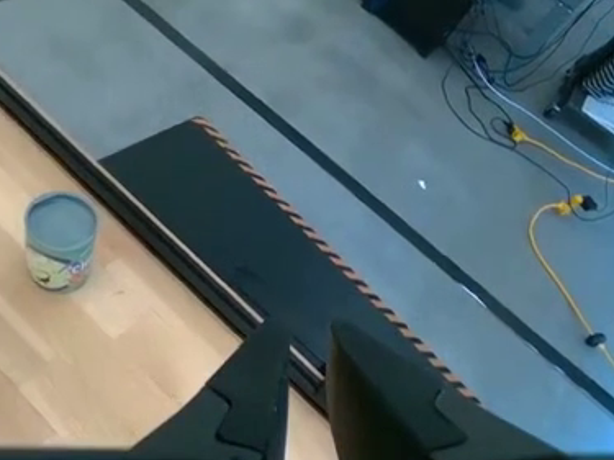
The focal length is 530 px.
What is the length of the round grey-topped can seen at 59,215 at its widest or tallest, whichever is longer in cm? A rough figure will do. Answer in JSON.
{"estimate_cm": 10}
What gripper opening do I need for the round grey-topped can seen at 59,215 in cm? A rough figure will do. Answer in JSON.
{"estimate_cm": 6}
Depth reading at the round grey-topped can seen at 59,215 in cm? A rough figure will do. Answer in JSON.
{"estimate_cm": 48}
